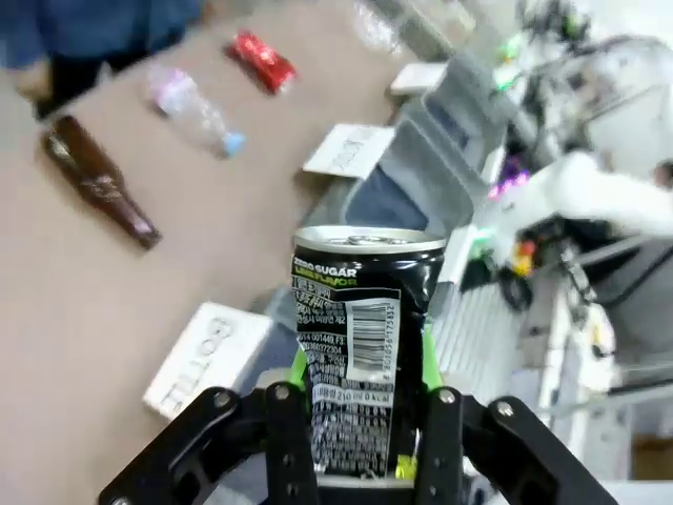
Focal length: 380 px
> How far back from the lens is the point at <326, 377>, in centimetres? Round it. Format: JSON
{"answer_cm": 13}
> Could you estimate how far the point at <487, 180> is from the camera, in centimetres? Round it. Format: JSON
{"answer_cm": 72}
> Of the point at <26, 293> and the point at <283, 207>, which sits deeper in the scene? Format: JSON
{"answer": "point at <283, 207>"}
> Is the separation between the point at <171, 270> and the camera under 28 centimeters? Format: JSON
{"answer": false}
